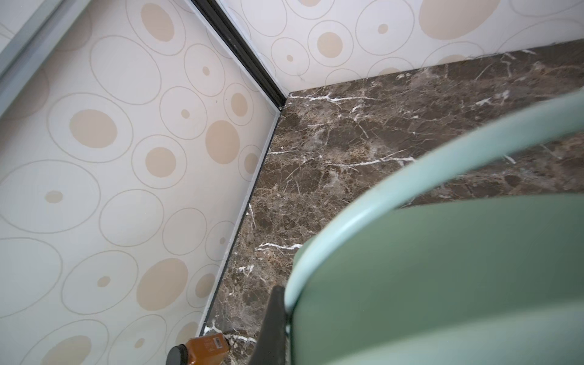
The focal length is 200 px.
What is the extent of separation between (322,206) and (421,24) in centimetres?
35.9

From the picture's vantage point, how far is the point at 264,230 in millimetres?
483

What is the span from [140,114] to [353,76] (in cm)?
47.4

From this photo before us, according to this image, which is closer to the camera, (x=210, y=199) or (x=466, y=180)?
(x=466, y=180)

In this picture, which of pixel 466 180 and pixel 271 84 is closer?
pixel 466 180

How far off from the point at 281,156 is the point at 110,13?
39.7 cm

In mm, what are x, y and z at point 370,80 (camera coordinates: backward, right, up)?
(-480, 191, 224)

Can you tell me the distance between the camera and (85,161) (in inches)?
13.15

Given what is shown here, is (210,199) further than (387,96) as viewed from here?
Yes

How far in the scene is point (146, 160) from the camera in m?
0.402

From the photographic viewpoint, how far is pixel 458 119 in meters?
0.352

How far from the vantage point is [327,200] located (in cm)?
42.5

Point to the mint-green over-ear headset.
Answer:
[442, 277]

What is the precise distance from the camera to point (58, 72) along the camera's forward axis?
301 millimetres

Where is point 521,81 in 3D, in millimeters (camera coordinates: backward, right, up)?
(-325, 368, 150)

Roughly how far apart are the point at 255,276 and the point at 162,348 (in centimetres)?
26.7

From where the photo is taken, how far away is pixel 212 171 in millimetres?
518

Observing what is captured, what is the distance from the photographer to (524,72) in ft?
1.072
